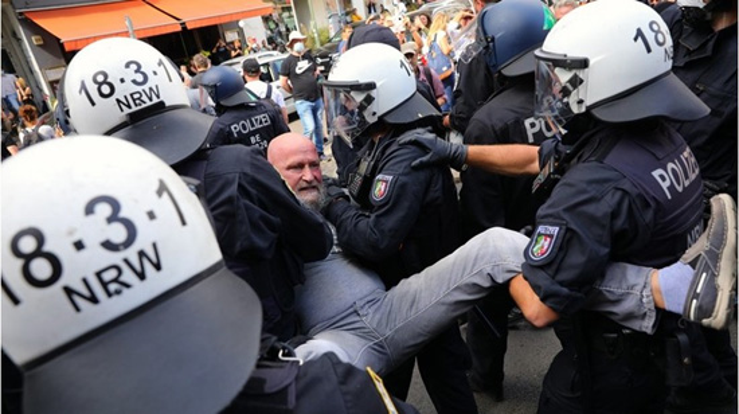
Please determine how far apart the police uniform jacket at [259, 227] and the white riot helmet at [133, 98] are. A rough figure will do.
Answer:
~50 cm
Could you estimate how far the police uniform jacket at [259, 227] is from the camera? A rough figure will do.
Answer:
~148 cm
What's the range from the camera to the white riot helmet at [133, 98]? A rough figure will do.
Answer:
~159 cm
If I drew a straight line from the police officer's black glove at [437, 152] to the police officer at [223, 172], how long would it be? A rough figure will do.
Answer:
~65 cm
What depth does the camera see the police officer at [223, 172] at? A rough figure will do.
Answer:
~148 cm
